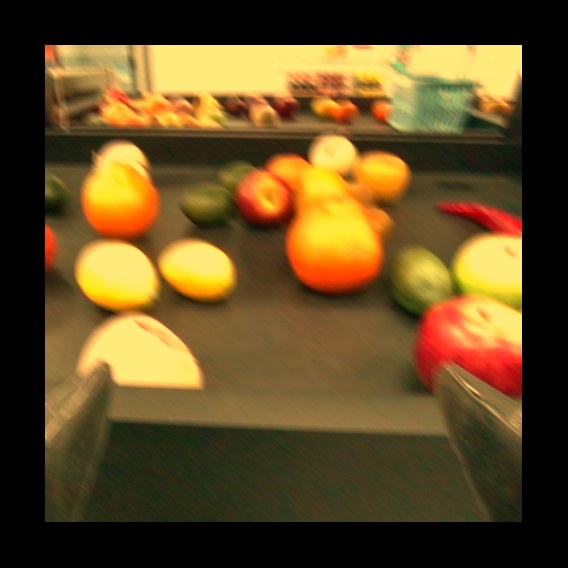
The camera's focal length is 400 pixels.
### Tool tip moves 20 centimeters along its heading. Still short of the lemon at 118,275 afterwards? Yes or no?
Yes

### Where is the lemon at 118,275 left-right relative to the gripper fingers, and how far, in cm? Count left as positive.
+12.5

